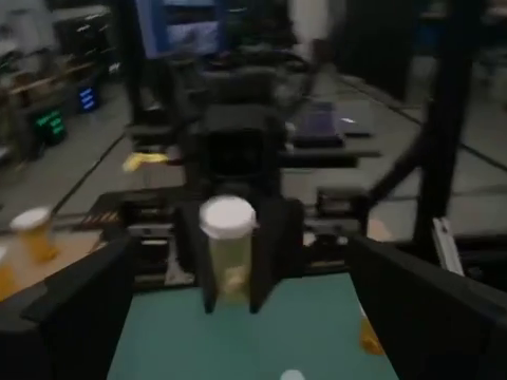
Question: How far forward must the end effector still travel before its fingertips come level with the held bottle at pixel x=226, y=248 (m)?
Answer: About 0.054 m.

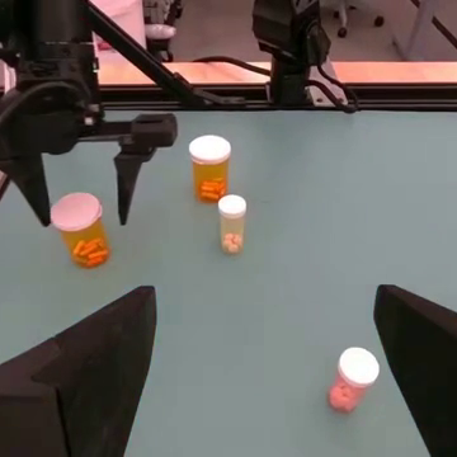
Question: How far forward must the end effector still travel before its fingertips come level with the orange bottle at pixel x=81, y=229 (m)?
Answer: About 0.253 m.

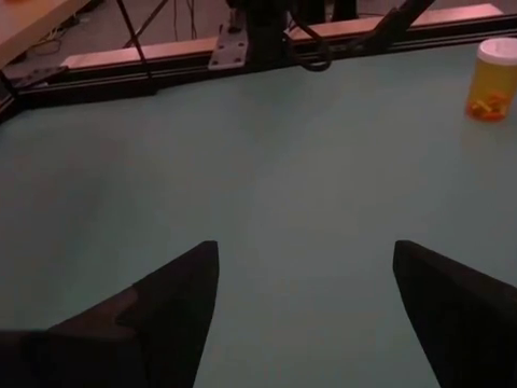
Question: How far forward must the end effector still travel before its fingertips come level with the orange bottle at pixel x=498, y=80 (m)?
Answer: About 0.237 m.

